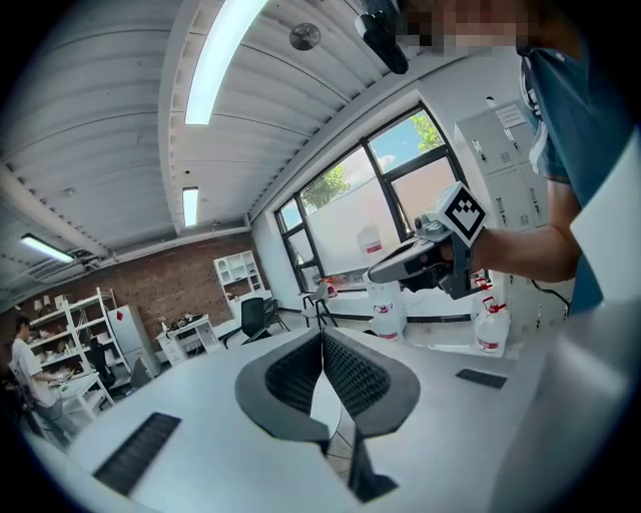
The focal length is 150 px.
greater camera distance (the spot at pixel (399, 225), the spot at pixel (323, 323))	the spot at pixel (323, 323)
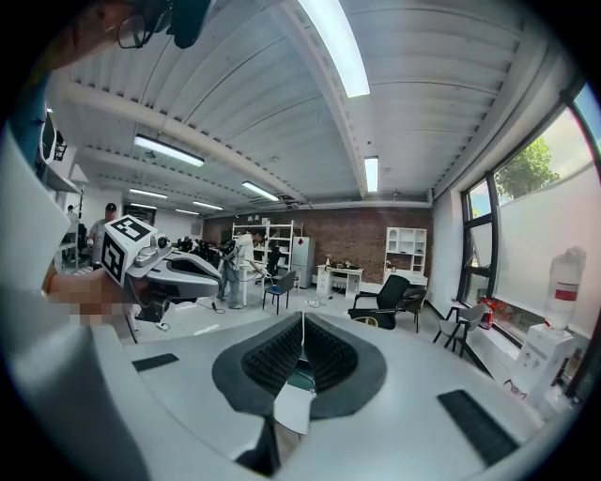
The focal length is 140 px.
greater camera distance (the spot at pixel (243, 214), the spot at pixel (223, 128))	the spot at pixel (243, 214)
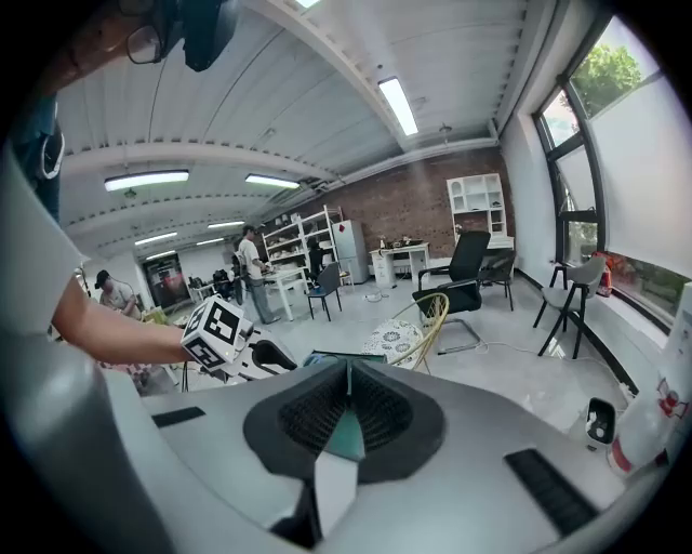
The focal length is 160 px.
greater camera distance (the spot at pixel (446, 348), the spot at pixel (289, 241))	the spot at pixel (289, 241)
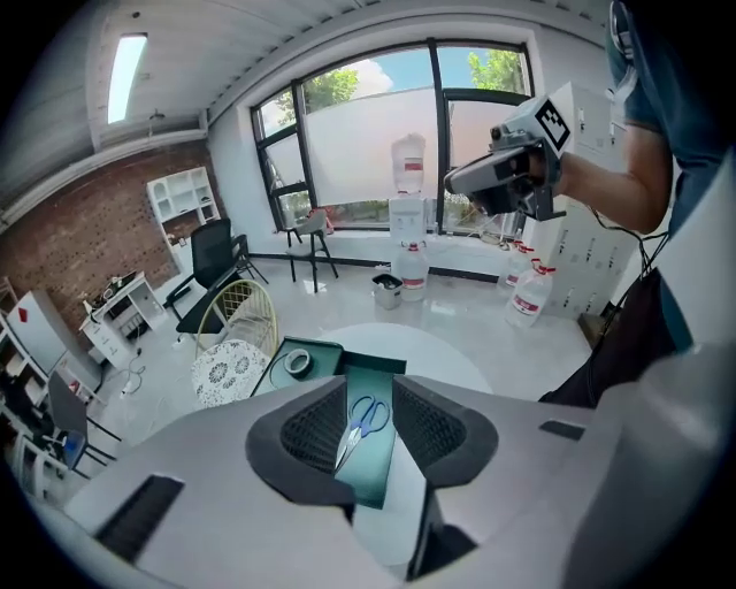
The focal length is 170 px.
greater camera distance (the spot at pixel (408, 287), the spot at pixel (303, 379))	the spot at pixel (408, 287)
